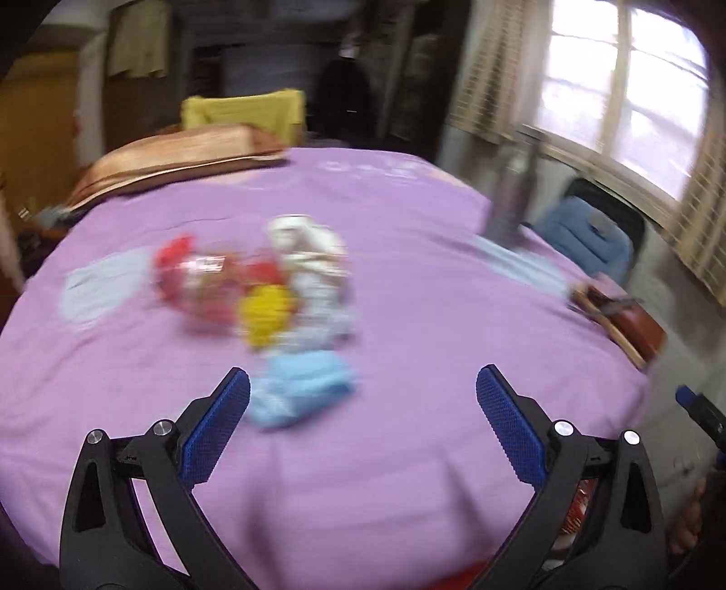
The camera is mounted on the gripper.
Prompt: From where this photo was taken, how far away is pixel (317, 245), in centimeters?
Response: 27.4

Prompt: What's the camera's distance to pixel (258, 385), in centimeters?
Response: 16.0

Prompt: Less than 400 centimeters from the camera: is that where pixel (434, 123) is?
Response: yes

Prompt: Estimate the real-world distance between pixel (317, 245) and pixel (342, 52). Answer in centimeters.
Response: 420.6

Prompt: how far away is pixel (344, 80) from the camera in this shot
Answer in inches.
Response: 77.2

